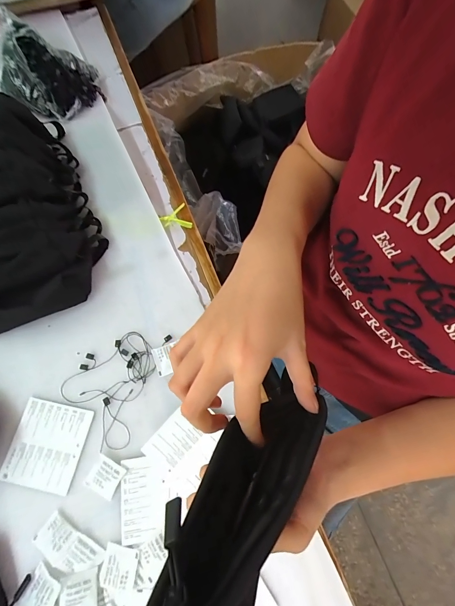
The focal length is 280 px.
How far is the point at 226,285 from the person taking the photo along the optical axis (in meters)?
0.221

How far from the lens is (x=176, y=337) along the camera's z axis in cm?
40.2

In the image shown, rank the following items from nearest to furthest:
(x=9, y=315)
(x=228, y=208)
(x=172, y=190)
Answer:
(x=9, y=315) < (x=172, y=190) < (x=228, y=208)

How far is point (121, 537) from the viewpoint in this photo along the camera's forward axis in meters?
0.321

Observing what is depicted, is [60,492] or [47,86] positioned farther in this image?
[47,86]

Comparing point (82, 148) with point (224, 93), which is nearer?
point (82, 148)

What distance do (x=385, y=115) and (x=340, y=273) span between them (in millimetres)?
123

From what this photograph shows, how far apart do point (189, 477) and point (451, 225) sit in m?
0.354

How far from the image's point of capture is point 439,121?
0.554 feet

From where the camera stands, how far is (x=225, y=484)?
0.175 m

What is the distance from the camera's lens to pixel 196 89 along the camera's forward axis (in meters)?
0.785

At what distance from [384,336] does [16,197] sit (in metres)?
0.474

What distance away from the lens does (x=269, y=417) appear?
0.730 feet

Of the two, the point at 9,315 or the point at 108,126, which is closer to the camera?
the point at 9,315

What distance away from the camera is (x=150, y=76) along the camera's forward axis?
41.21 inches

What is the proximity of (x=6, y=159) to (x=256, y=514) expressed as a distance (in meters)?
0.478

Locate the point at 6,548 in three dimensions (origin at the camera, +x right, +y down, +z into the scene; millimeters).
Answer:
(-260, 291, 329)

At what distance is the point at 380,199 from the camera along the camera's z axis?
206mm

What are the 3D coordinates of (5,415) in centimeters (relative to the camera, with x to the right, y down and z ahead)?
(-29.4, 15.2, 38.0)

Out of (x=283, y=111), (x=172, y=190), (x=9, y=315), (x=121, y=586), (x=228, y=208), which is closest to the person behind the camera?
(x=121, y=586)

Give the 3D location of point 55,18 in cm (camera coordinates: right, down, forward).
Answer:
(-34.0, -56.3, 59.7)

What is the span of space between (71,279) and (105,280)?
47mm

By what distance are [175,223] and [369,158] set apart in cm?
30.8
